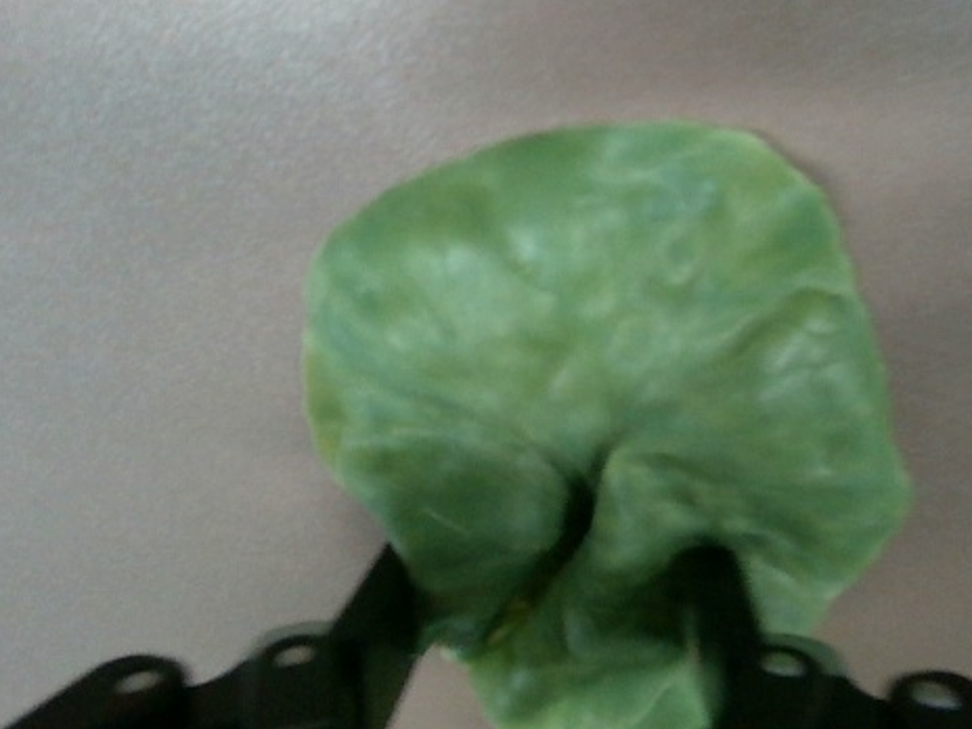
Question: pointing at the lettuce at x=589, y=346: required horizontal and vertical move
No need to be exact. Reply in plain English.
Answer: The alignment correction needed for the lettuce in the gripper's frame is 0.01m to the right and 0.06m up.

